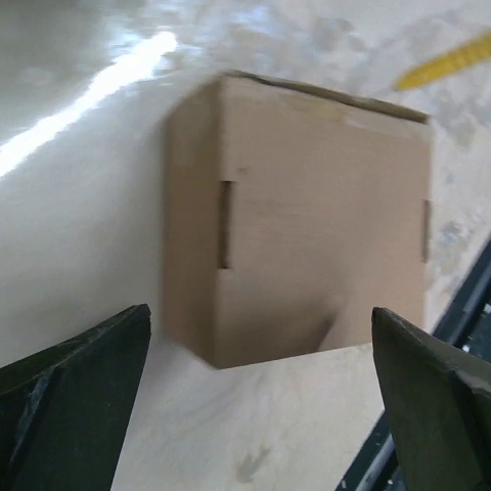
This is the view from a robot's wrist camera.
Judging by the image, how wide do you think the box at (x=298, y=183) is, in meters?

About 0.122 m.

